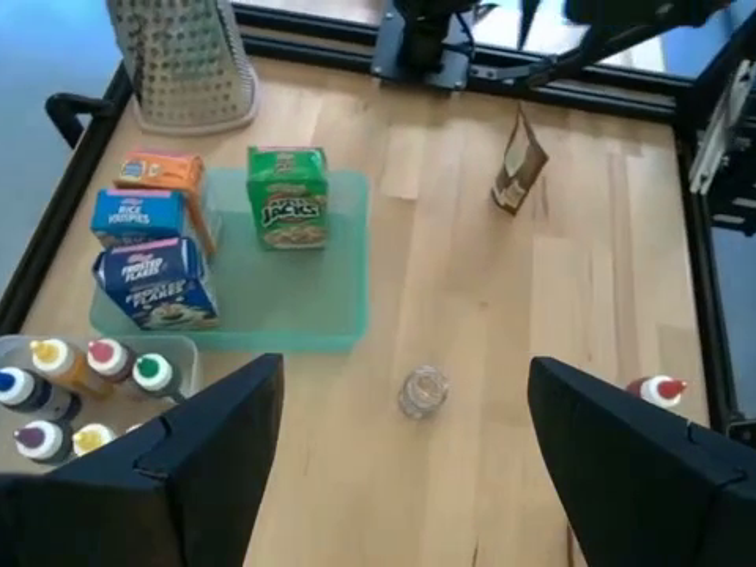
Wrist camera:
- Is the jar at column 424, row 391 sitting left or right of the fingertips? Return JSON.
- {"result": "right"}
- Approach-axis distance from fingertips to the jar at column 424, row 391, please. I need it in centimetres. Return JSON.
- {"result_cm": 30.2}
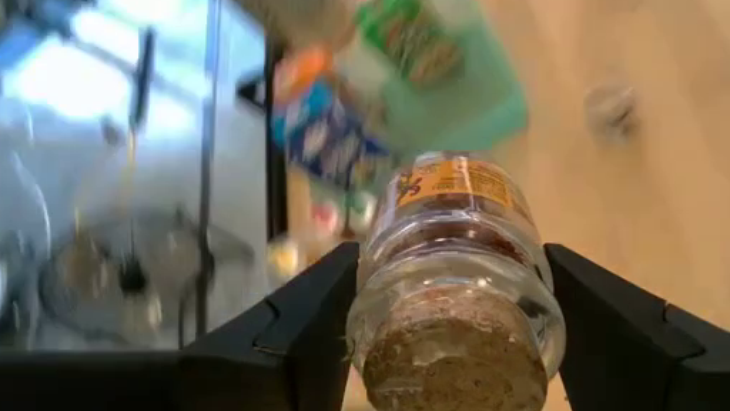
- Approach-axis distance from fingertips to the green carton at column 408, row 43, please. I need it in centimetres. Return JSON.
- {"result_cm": 42.6}
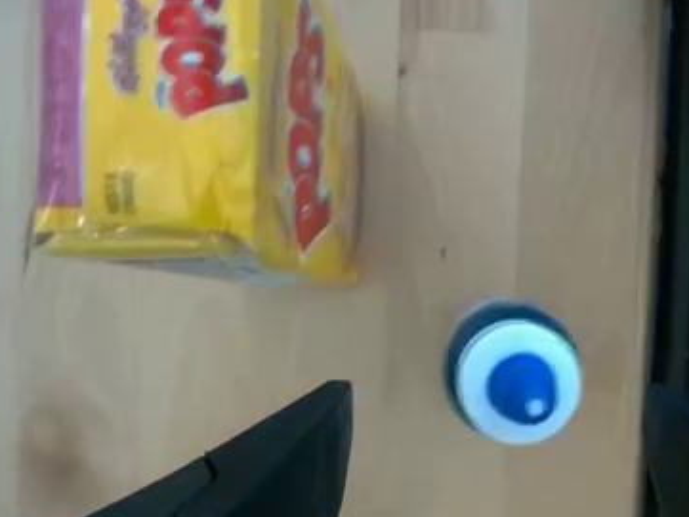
- Approach-axis distance from fingertips to the yellow cereal carton at column 195, row 115, please. I need it in centimetres. Return JSON.
- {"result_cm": 1.3}
